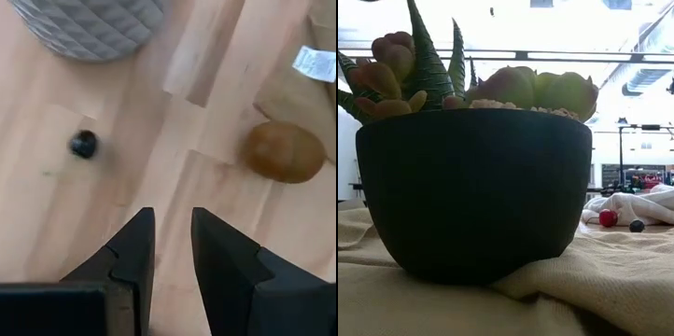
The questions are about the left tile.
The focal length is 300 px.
the brown ball @ column 282, row 152 breadth: 0.066 metres.
